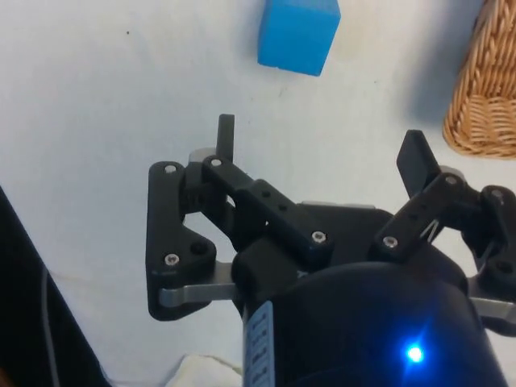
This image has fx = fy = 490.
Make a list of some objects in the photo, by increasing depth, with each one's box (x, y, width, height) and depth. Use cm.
blue block: [258, 0, 83, 76]; 35.7 cm
brown wicker basket: [443, 0, 73, 159]; 41.9 cm

